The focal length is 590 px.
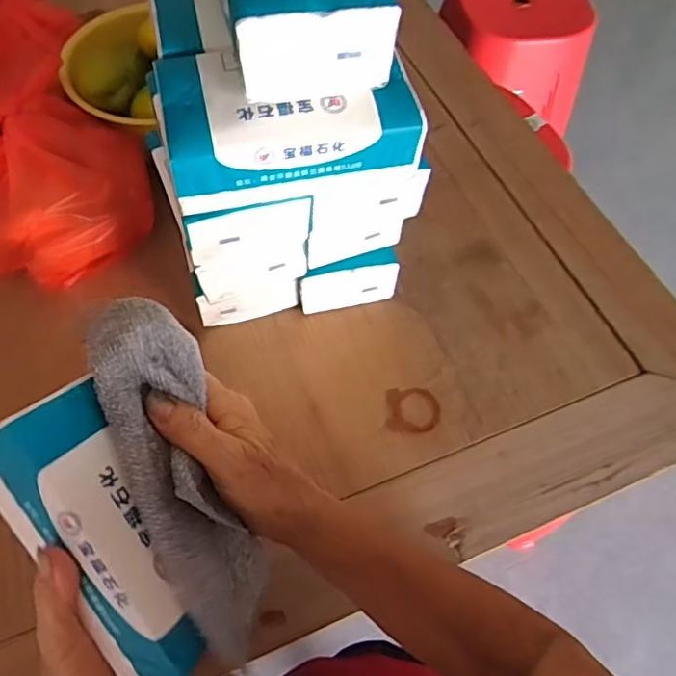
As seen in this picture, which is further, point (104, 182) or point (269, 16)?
point (104, 182)

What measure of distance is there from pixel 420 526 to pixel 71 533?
27.7 cm

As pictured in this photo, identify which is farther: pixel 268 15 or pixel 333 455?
pixel 333 455

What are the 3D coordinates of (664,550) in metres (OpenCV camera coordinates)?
(0.699, 0.455, 1.276)

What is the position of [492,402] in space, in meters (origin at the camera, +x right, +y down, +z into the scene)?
(0.136, 0.057, 0.522)

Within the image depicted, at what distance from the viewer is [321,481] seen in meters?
0.48

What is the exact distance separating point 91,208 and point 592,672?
0.51 m

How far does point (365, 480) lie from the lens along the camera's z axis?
48.5 cm

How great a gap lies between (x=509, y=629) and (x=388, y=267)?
0.30 metres

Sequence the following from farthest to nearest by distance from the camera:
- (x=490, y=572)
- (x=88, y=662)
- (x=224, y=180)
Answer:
(x=490, y=572)
(x=224, y=180)
(x=88, y=662)

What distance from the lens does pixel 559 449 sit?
0.51m

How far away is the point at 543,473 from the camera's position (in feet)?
1.64

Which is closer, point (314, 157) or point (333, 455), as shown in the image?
point (314, 157)

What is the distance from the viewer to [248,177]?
0.36 meters

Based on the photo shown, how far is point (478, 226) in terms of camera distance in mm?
612

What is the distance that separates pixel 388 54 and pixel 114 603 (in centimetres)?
33.3

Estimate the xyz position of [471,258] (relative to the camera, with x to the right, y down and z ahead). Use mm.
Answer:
(134, -80, 596)

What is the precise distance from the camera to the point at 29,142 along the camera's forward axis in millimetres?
501

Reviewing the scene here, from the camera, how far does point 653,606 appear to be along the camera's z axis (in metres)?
1.28

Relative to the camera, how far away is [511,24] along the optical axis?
49.59 inches

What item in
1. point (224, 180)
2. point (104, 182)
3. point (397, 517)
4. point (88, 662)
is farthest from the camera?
point (104, 182)

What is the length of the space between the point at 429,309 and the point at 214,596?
342 millimetres

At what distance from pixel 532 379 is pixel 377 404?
0.14 meters
